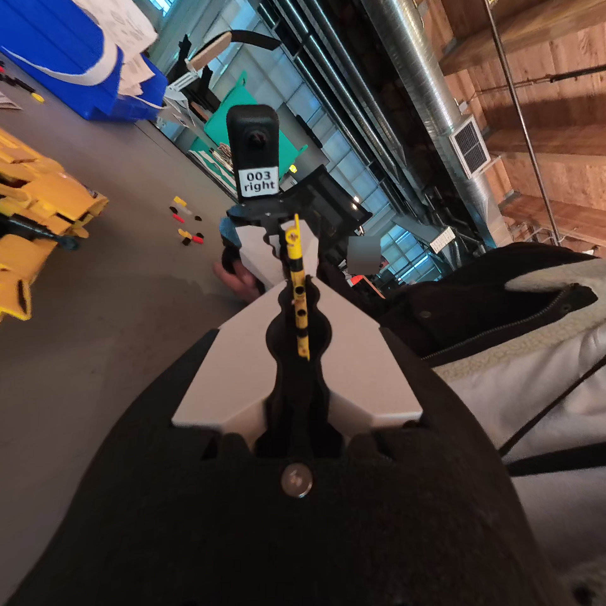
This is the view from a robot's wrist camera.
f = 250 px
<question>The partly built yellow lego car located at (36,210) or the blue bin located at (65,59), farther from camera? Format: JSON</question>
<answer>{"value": "blue bin"}</answer>
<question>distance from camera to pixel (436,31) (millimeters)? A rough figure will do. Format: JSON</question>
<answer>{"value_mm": 3085}</answer>
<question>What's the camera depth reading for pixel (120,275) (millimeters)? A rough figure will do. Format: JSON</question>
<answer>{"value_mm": 204}</answer>
